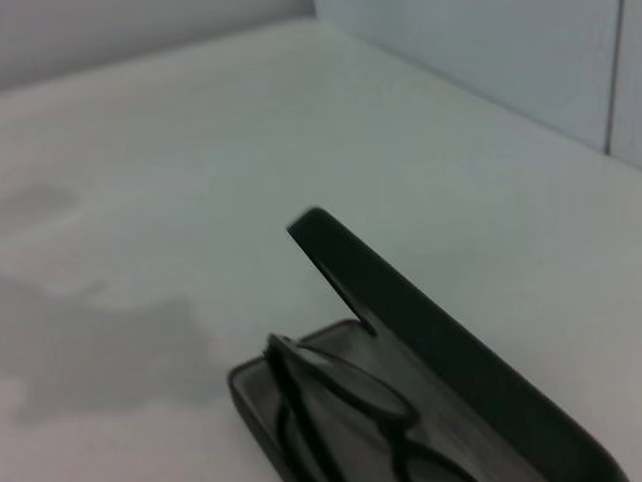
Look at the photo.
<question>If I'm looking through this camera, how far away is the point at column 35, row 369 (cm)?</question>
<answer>34.6 cm</answer>
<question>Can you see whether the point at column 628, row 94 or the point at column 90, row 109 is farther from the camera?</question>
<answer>the point at column 90, row 109</answer>
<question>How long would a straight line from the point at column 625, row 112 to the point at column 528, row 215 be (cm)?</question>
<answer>9.3 cm</answer>
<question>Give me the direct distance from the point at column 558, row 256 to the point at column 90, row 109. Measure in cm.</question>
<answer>37.7 cm</answer>
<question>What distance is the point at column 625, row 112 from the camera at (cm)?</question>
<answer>44.3 cm</answer>
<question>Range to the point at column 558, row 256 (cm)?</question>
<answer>38.4 cm</answer>
